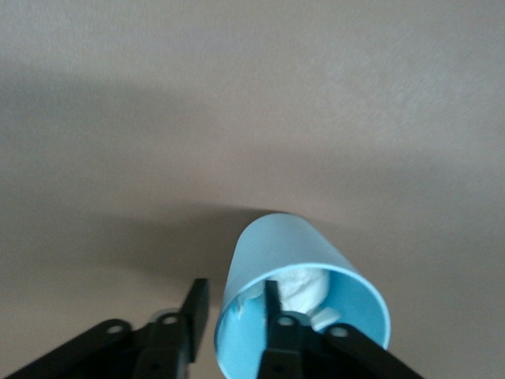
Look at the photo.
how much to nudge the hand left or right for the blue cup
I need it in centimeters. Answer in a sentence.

Lining my fingers up with the blue cup takes a sideways move of 2.2 cm to the right.

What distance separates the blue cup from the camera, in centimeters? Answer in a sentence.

Along the camera's viewing axis, the blue cup is 14.6 cm out.

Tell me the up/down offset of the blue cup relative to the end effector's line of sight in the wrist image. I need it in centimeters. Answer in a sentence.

The end-effector-frame vertical offset from the gripper line to the blue cup comes out to 3.9 cm up.

